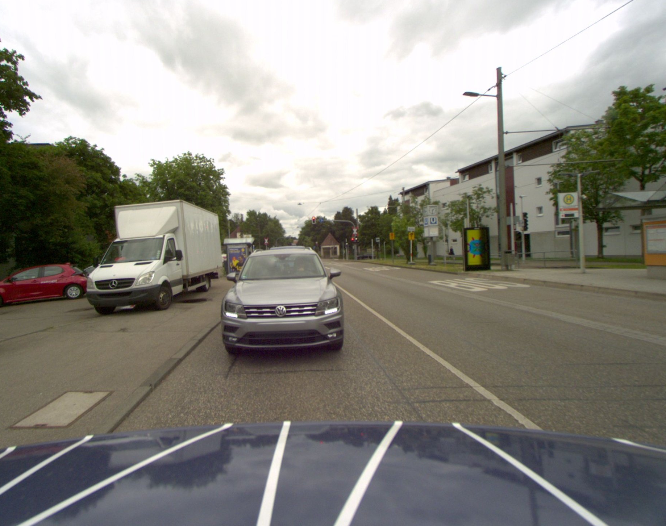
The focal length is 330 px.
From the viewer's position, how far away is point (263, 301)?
4565 millimetres

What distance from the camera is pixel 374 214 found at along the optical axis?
212 feet

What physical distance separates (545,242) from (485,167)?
11.0 metres

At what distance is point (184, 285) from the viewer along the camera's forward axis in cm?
1163

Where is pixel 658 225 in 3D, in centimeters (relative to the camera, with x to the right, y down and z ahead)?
(965, -114, 1147)

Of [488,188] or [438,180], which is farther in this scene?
[438,180]

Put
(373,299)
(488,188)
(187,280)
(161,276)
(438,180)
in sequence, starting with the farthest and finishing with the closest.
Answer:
(438,180), (488,188), (373,299), (187,280), (161,276)

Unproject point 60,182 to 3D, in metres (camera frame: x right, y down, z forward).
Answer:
(-12.69, -3.72, 13.58)

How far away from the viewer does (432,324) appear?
300 inches

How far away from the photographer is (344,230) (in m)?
80.6

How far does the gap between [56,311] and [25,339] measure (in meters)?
4.44

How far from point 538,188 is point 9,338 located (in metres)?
38.4

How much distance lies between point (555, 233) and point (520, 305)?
26.5 m

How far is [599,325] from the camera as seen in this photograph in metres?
7.64

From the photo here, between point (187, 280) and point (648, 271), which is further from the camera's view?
point (648, 271)

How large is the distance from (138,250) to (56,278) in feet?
15.4

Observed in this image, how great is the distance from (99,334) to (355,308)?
252 inches

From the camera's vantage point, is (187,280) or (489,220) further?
(489,220)

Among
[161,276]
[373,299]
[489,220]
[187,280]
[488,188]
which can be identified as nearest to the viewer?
[161,276]

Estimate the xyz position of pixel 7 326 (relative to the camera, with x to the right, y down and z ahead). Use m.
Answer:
(-8.71, 1.70, 7.69)

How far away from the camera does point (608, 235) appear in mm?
28788

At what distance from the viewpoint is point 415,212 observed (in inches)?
2123

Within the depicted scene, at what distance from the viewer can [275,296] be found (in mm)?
5046
